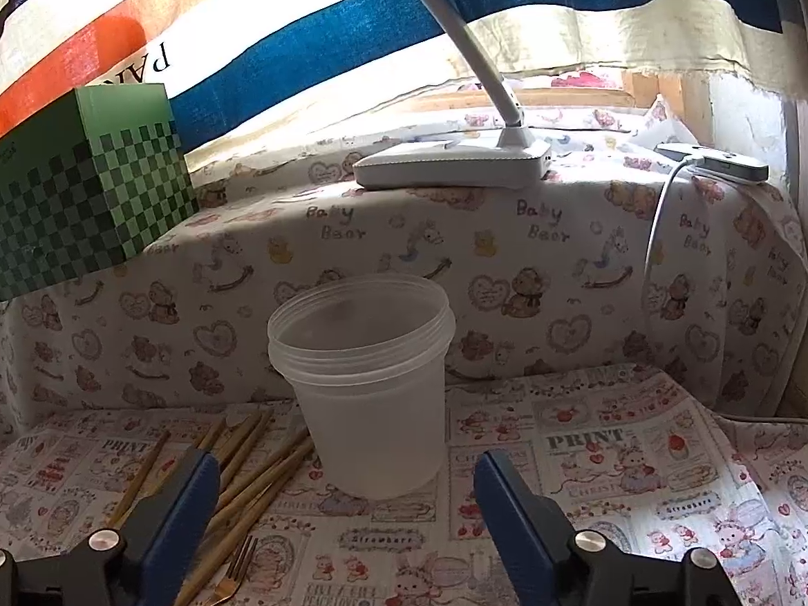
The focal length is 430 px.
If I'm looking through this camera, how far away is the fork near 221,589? Approximately 19.0cm
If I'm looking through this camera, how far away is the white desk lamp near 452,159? Approximately 23.6cm
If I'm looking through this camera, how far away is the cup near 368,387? Approximately 18.6cm
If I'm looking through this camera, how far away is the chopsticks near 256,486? Approximately 25.2cm
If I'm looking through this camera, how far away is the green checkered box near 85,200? Approximately 24.2cm
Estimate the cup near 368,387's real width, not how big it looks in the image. Approximately 7.6cm
